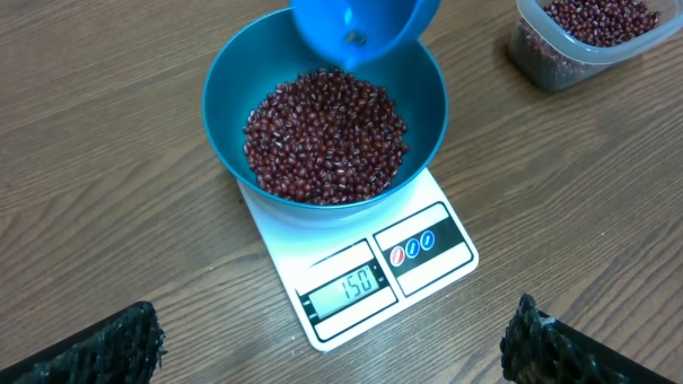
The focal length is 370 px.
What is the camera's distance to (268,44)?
0.944 feet

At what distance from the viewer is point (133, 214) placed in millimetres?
317

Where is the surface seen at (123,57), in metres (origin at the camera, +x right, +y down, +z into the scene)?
(-0.230, -0.142, 0.384)

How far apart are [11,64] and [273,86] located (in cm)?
29.2

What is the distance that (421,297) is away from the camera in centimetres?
28.6

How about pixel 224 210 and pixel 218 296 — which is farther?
pixel 224 210

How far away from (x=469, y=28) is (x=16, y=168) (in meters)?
0.479

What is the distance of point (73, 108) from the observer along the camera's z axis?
0.356 meters

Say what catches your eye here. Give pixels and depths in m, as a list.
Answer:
- deep bright blue bowl (228, 86): 0.274 m
- flat white square scale (435, 267): 0.295 m

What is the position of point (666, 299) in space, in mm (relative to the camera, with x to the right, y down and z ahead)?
(276, 92, 309)

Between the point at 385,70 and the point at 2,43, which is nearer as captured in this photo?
the point at 385,70

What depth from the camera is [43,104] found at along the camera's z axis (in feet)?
1.171

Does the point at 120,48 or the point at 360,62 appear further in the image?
the point at 120,48

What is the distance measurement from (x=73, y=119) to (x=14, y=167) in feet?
0.216

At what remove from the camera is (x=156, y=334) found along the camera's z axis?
95 millimetres

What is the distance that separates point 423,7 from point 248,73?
157mm

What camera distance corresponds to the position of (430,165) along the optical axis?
34.7cm

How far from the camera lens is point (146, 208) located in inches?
12.58
